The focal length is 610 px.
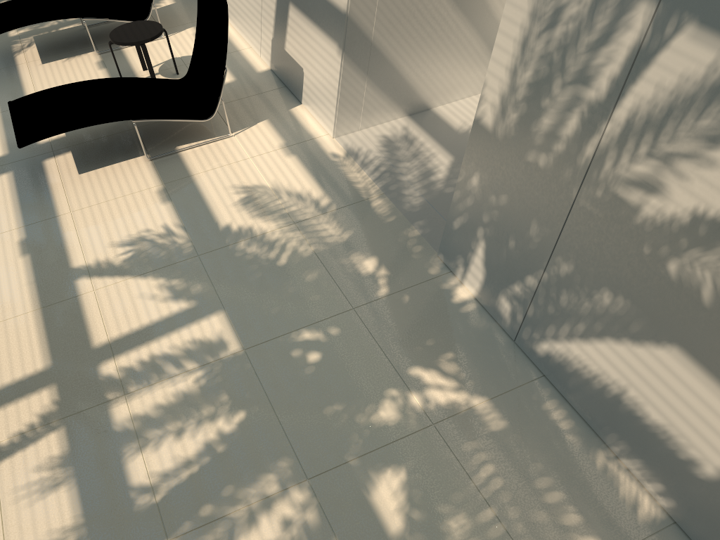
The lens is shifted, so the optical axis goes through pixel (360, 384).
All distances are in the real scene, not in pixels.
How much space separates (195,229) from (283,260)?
89 cm

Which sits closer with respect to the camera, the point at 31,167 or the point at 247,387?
the point at 247,387

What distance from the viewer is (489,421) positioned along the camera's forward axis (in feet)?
12.1

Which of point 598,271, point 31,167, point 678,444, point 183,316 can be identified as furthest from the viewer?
point 31,167

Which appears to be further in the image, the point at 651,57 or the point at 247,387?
the point at 247,387

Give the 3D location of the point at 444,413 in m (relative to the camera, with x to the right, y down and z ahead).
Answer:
(0.51, 0.18, 3.74)

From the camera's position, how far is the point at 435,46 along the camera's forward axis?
18.4 feet

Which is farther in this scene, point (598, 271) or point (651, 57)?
point (598, 271)

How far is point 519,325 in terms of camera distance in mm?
3971

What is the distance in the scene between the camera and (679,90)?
2.66 m

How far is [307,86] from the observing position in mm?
6039

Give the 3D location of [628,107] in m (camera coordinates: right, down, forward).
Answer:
(1.27, -1.31, 2.91)

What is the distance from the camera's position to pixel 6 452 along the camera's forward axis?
375 cm

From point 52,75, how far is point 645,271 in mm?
7024

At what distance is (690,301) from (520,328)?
1.25 metres

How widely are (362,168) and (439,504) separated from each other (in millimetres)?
3359

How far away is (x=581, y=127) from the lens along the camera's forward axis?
3174mm

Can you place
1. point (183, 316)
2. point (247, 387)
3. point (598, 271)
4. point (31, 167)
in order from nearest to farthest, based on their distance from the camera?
point (598, 271) < point (247, 387) < point (183, 316) < point (31, 167)

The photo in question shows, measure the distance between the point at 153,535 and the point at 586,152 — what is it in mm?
3073

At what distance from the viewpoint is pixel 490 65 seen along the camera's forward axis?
3.68 metres

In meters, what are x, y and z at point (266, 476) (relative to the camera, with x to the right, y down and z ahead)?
(-0.54, 0.53, 3.53)

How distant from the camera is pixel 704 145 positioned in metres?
2.62

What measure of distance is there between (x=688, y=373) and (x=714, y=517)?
0.72 metres
